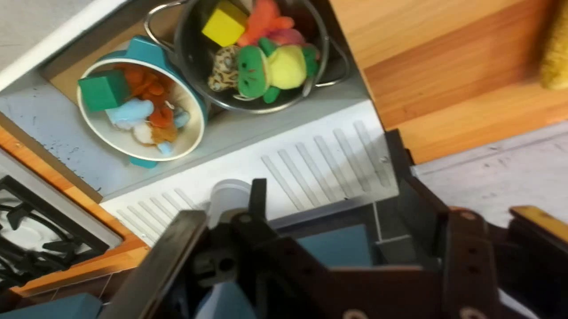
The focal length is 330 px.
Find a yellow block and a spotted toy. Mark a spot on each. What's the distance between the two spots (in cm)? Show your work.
Yellow block: at (225, 24), depth ~ 29.3 cm
Spotted toy: at (225, 67), depth ~ 29.5 cm
Difference in the image plane ~ 3.8 cm
Depth difference = 29.5 - 29.3 = 0.2 cm
Distance = sqrt(difference in the image plane**2 + depth difference**2) = sqrt(3.8**2 + 0.2**2) = 3.8 cm
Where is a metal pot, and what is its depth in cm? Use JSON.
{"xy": [195, 67], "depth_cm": 30.1}
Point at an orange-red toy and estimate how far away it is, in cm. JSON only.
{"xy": [262, 19], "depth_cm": 28.6}
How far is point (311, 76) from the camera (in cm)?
29.5
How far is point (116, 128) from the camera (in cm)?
36.5
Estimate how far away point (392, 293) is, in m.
0.082
